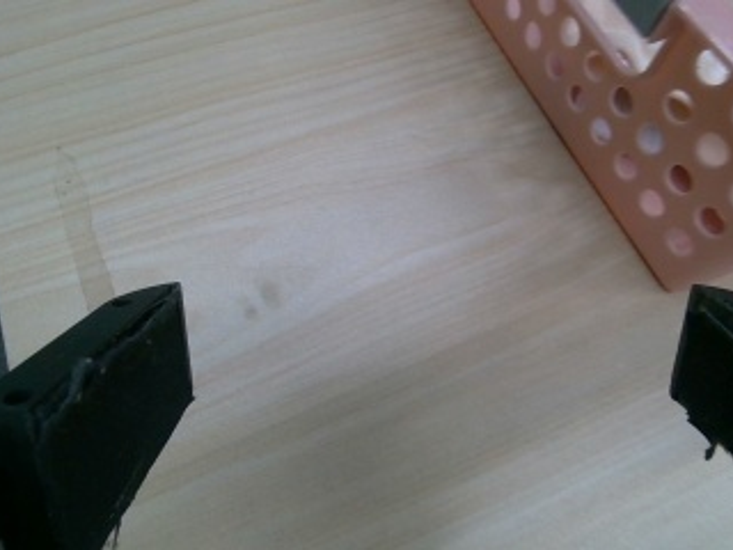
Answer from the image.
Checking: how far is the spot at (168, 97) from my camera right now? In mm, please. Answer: 195 mm
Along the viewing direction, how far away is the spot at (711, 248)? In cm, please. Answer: 14.2 cm
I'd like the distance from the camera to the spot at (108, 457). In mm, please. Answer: 68 mm
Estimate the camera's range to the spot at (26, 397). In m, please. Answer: 0.059 m
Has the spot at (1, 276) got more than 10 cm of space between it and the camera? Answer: Yes
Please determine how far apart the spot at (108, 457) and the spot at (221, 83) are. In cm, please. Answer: 16.6 cm
